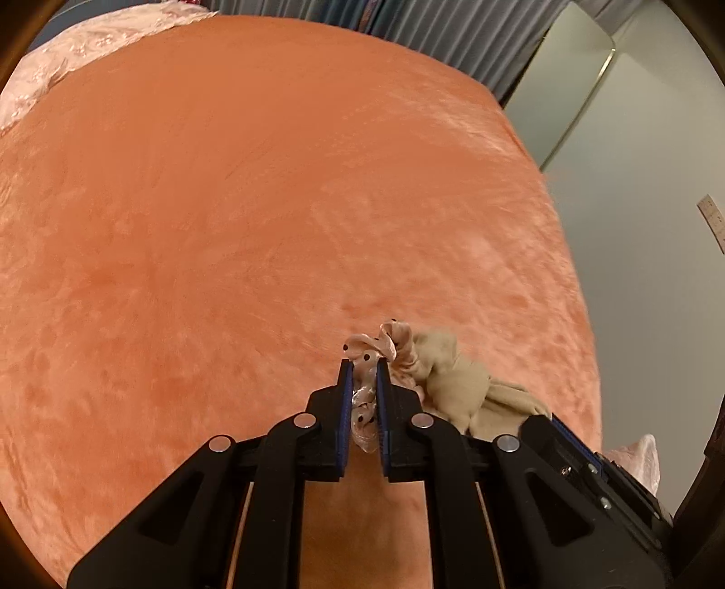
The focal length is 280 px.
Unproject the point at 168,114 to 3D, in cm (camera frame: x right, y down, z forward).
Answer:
(-26.7, -24.6, 25.1)

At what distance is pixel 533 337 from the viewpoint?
0.249m

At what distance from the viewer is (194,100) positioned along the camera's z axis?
278mm

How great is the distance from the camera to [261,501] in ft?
0.161

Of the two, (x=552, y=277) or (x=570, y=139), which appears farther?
(x=570, y=139)

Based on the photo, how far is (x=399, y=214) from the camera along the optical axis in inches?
10.54

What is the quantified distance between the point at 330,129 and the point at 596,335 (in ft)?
4.370

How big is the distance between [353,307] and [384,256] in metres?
0.058

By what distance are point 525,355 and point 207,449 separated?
0.877 feet

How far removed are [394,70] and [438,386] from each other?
767 millimetres

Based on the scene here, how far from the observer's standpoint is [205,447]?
65mm

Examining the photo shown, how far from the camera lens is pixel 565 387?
0.767 ft

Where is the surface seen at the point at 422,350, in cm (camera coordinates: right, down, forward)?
(3.2, 3.0, 14.8)

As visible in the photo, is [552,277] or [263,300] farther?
[552,277]

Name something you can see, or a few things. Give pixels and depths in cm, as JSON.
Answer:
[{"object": "bed", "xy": [272, 204], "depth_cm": 22.7}, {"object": "spotted pink scrunchie", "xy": [365, 403], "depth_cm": 12.1}]

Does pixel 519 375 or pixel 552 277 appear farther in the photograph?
pixel 552 277

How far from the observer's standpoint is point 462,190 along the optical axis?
0.330 metres

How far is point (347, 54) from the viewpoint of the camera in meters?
0.542
